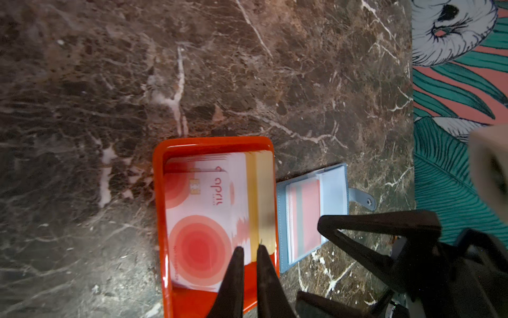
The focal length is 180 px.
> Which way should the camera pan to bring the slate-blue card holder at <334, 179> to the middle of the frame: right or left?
Right.
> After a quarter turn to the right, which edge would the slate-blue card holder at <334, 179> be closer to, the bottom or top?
Bottom.
